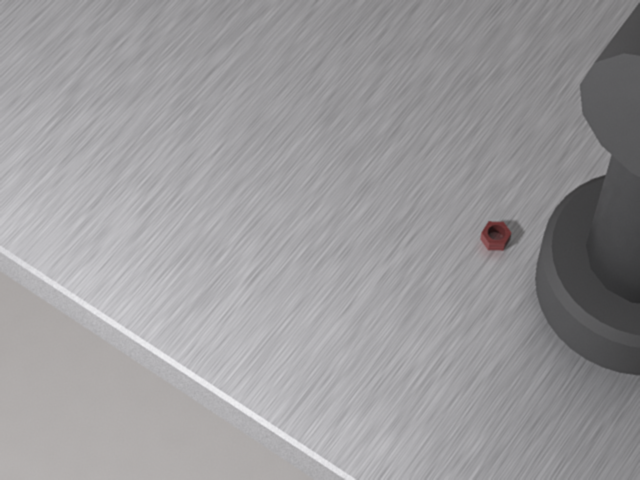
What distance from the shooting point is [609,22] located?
0.828 meters

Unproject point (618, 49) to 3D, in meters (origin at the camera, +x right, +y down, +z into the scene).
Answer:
(0.108, -0.069, 0.560)

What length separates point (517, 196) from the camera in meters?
0.771

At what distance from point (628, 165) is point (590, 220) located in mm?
121

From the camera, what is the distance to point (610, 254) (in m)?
0.682

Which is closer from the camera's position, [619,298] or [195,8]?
[619,298]

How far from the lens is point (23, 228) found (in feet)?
2.500

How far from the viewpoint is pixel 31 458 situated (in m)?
1.476

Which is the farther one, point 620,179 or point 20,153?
point 20,153

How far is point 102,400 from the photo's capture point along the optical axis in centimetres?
150.7

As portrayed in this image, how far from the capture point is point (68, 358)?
153.1 centimetres

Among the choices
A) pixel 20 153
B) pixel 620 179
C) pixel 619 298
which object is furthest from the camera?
pixel 20 153

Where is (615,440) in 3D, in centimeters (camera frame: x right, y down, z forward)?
(13.5, 9.1, 70.3)

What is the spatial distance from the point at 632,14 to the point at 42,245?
322 millimetres

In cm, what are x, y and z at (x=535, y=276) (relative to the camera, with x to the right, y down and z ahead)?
(10.3, 1.7, 73.9)

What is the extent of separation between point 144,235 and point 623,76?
0.284 meters

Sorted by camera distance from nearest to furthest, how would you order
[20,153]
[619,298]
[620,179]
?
[620,179] → [619,298] → [20,153]

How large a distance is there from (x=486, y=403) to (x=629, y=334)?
0.073 metres

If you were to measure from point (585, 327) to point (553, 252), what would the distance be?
39mm

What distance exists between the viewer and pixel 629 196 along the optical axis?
640 mm

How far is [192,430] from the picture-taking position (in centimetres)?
149.0

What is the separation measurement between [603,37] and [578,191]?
0.129 m

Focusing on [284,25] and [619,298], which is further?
[284,25]
